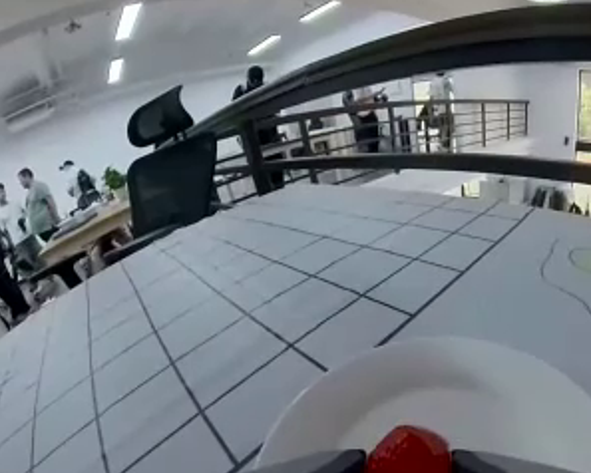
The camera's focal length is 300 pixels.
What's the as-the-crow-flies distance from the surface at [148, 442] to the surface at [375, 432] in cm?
About 13.8 cm.

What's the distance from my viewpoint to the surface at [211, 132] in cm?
About 113.0 cm.

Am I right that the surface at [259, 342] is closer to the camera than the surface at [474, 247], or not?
Yes.

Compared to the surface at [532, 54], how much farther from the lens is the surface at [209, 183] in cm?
About 83.4 cm.

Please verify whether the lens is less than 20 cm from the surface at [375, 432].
Yes.

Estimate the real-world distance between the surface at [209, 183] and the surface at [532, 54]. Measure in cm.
About 103.1 cm.

